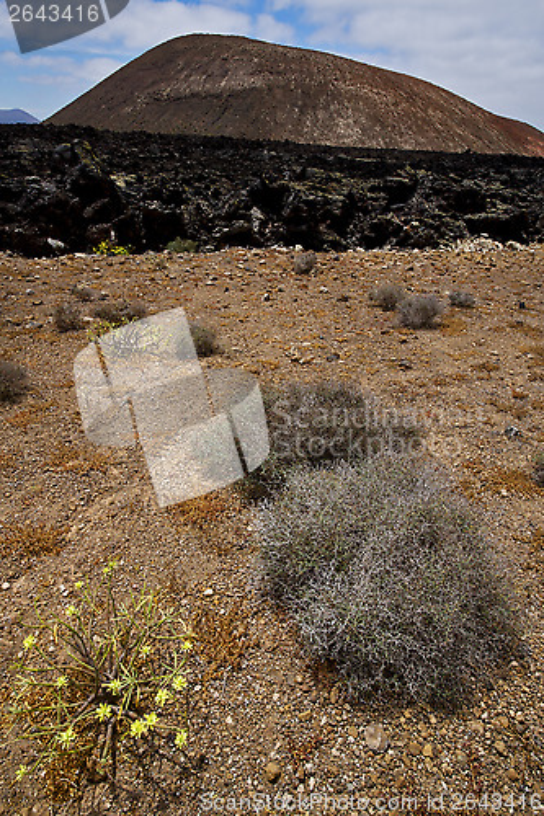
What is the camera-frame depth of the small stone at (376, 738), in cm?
204.1
